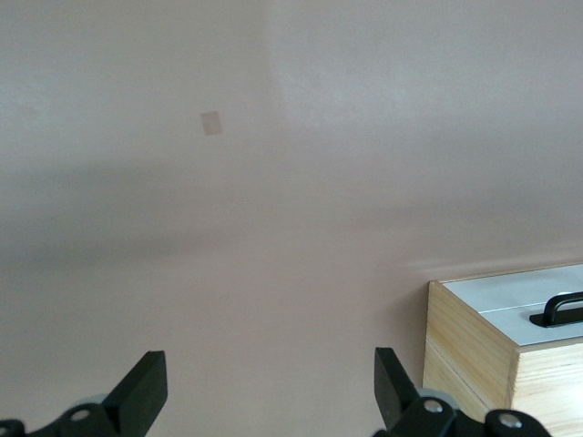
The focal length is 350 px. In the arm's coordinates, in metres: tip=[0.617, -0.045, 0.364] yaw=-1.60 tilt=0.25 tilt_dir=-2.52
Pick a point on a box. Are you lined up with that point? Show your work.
Box: at (490, 359)
Going straight down, the gripper lands at: (247, 194)
Error right in the image ≈ 0.307 m
Error up in the image ≈ -0.209 m
Image right, in the arm's axes = (cos(yaw), sin(yaw)) = (cos(-1.60), sin(-1.60)) = (-0.029, -1.000)
Image up, in the arm's axes = (-sin(yaw), cos(yaw)) = (1.000, -0.029)
Move = error right * image right + error up * image up = 0.307 * (-0.029, -1.000) + (-0.209) * (1.000, -0.029) = (-0.218, -0.301) m
New position = tip + move = (0.617, -0.045) + (-0.218, -0.301) = (0.399, -0.346) m
Length of the move = sqrt((-0.218)^2 + (-0.301)^2) = 0.372 m
Lined up (within 0.02 m)? 0.372 >= 0.02, so no
